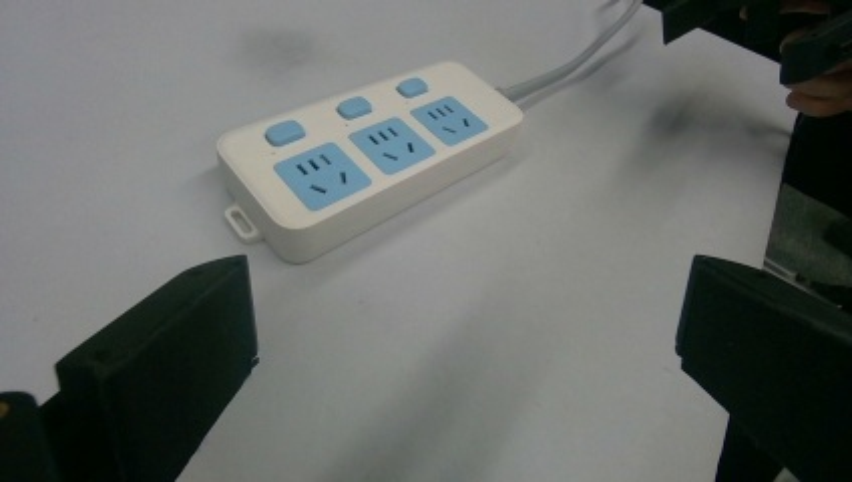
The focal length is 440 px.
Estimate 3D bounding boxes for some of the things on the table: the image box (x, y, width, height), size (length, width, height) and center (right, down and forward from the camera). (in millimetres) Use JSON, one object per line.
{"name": "white blue power strip", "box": [217, 62, 305, 201], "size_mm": [167, 74, 30], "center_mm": [-25, -49, 242]}

